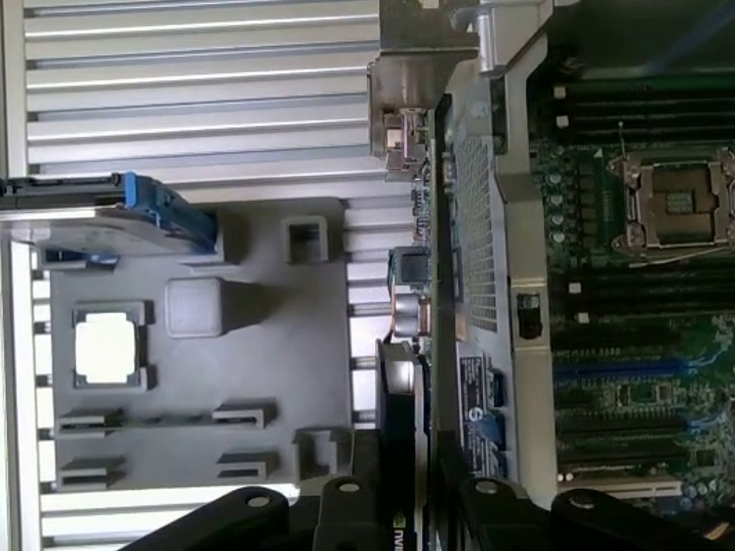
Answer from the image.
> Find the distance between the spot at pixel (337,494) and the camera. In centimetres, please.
11.0 cm.
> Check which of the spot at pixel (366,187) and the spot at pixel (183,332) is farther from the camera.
The spot at pixel (366,187).
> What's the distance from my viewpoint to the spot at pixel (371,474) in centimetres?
12.5 cm.
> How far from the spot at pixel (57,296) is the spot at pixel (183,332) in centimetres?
19.4 cm.
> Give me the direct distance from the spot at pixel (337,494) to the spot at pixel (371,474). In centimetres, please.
1.6 cm.
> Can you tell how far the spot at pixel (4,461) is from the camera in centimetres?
40.1 cm.
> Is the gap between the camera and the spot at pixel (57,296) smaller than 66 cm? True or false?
True.
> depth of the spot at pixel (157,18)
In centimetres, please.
41.5 cm.
